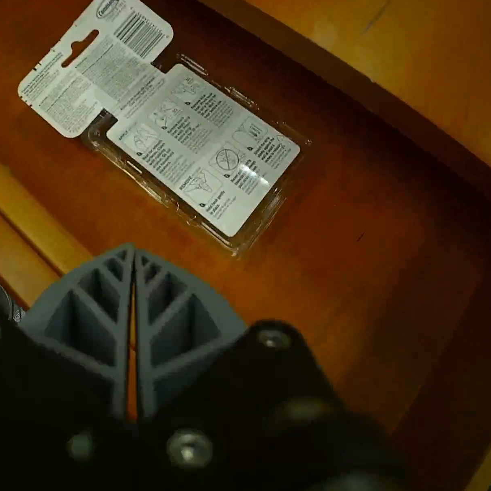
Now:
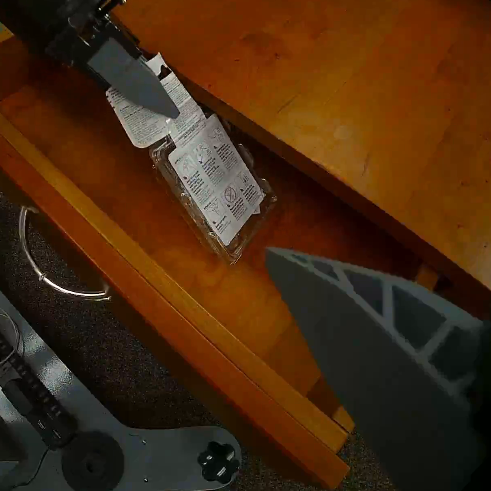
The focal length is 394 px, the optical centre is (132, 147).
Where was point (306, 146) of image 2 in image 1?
[419, 90]
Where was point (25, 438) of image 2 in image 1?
hidden
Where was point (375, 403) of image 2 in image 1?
on the gripper
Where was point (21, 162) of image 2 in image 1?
out of view
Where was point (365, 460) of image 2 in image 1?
hidden
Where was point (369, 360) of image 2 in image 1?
on the gripper
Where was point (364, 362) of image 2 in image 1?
on the gripper
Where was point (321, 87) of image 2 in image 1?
out of view
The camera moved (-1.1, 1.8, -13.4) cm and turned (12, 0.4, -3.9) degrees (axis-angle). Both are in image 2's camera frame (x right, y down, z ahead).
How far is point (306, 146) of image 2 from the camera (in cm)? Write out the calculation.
Match in image 1: (419, 90)
Lens distortion: too large to triangulate
Depth by eye ≈ 28.8 cm
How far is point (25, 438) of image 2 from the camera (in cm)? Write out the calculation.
Match in image 1: hidden, so can't triangulate
Depth by eye ≈ 57.5 cm
